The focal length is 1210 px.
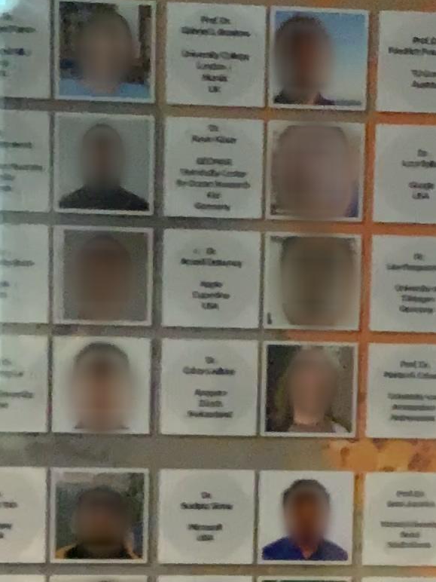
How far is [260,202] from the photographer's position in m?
0.88

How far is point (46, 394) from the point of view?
89cm

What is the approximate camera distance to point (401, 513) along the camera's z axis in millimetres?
887

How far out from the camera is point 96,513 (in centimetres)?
89

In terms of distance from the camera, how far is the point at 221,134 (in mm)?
883

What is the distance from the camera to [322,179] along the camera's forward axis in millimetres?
884

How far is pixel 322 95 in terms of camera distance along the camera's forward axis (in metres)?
0.88

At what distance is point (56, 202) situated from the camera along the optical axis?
0.88 m
